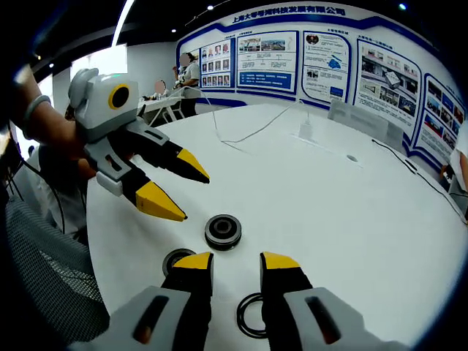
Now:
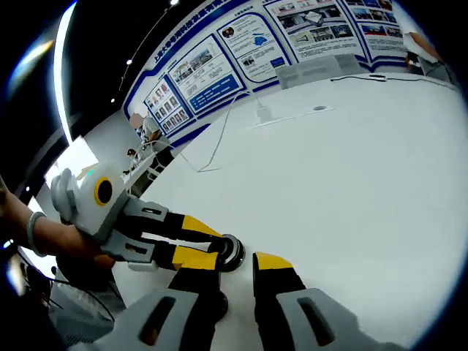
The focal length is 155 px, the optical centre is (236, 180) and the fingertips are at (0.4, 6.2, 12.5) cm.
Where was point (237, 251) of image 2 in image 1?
[237, 238]
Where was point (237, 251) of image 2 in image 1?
[237, 238]
